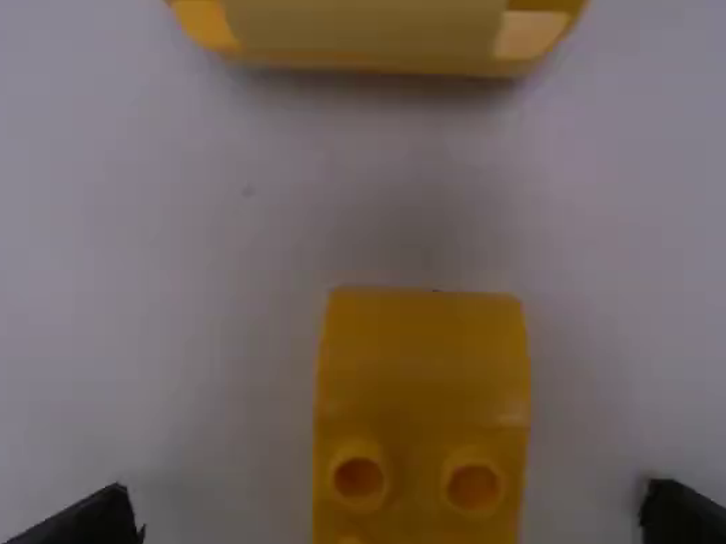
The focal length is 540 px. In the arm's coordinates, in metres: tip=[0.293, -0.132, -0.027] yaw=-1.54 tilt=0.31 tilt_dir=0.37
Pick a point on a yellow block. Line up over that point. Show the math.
Yellow block: at (422, 457)
Where the gripper would land: (392, 511)
Offset right in the image ≈ 0.006 m
Offset up in the image ≈ 0.018 m
Image right, in the arm's axes = (cos(yaw), sin(yaw)) = (cos(-1.54), sin(-1.54)) = (0.031, -1.000)
Image up, in the arm's axes = (-sin(yaw), cos(yaw)) = (1.000, 0.031)
Move = offset right * image right + offset up * image up = 0.006 * (0.031, -1.000) + 0.018 * (1.000, 0.031) = (0.018, -0.005) m
New position = tip + move = (0.293, -0.132) + (0.018, -0.005) = (0.311, -0.137) m
Distance to move = sqrt(0.018^2 + (-0.005)^2) = 0.019 m
Already lined up (within 0.02 m)? 0.019 < 0.02, so yes
